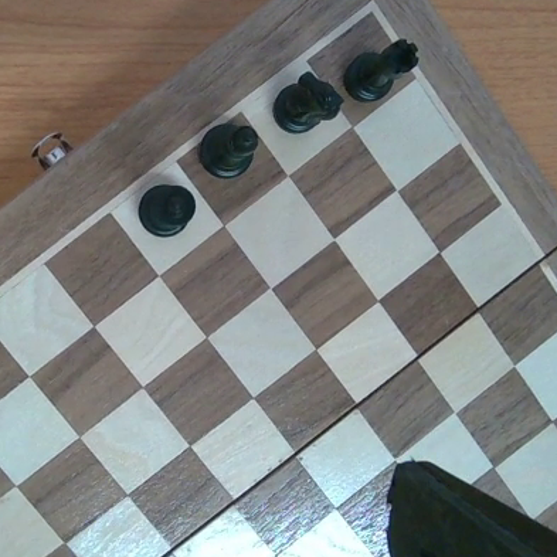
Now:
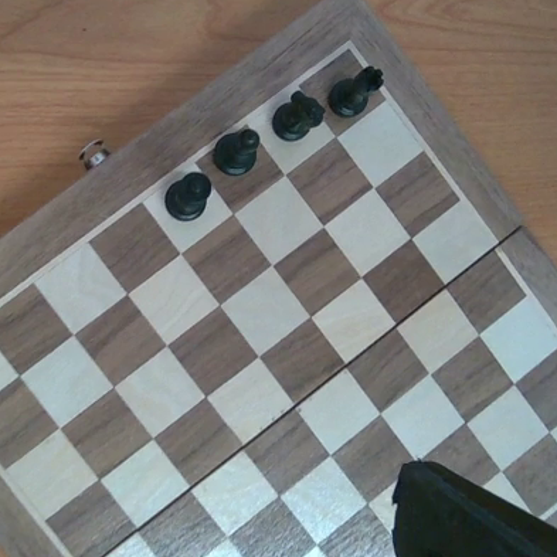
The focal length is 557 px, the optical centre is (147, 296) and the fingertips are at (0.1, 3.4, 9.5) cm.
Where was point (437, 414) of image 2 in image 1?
[461, 457]
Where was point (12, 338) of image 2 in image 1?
out of view
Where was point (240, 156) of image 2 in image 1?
[232, 158]
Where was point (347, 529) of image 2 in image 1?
out of view
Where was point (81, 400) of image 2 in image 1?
[41, 453]
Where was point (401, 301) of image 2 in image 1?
[425, 328]
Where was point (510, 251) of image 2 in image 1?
out of view
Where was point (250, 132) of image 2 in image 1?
[246, 129]
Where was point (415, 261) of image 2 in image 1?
[444, 280]
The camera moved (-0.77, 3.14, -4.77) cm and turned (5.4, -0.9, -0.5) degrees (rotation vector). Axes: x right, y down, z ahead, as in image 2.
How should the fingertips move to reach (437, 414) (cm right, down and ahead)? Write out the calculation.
Same point in image 1: (461, 457)
Lens distortion: small
Corrected for the turn = (461, 457) rotated by (-5.4, 0.9, 0.5) degrees = (482, 520)
Disparity in y = 520 - 414 = 106 px
Pixels from centre = 520 - 296 = 224 px
Depth = (focal length × move down - pixels from centre × move ahead) / disparity = (557 × 3.14 - 224 × (-4.77)) / 106 = (1748.98 - (-1068.48)) / 106 = 2817.46 / 106 = 26.6 cm
Right of the camera ≈ 14.0 cm
Down from the camera ≈ 5.7 cm
Offset = (right, down, depth) - fingertips = (14.0, 5.7, 26.6) - (0.1, 3.4, 9.5) = (13.9, 2.3, 17.1) cm
Would closing now pinch that exact spot? no
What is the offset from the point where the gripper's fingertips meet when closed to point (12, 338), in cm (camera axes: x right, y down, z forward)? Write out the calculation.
Same point in image 1: out of view, so can't triangulate
Depth by eye ≈ 25.0 cm
Right of the camera = (x - centre x) × depth / focal length = (12 - 147) × 25.0 / 557 = -6.1 cm
Down from the camera = (y - centre y) × depth / focal length = (338 - 296) × 25.0 / 557 = 1.9 cm
Offset = (right, down, depth) - fingertips = (-6.1, 1.9, 25.0) - (0.1, 3.4, 9.5) = (-6.2, -1.5, 15.5) cm
Would closing now pinch that exact spot? no
